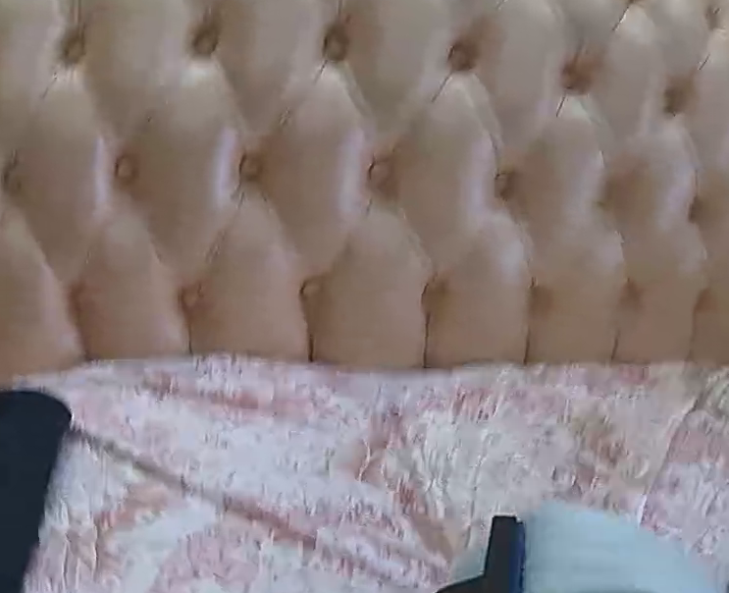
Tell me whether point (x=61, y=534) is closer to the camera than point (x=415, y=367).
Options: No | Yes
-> Yes
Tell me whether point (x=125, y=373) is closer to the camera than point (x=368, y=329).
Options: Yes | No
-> Yes
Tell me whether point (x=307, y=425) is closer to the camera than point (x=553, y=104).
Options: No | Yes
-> Yes
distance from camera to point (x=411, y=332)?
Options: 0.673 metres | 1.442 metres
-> 0.673 metres
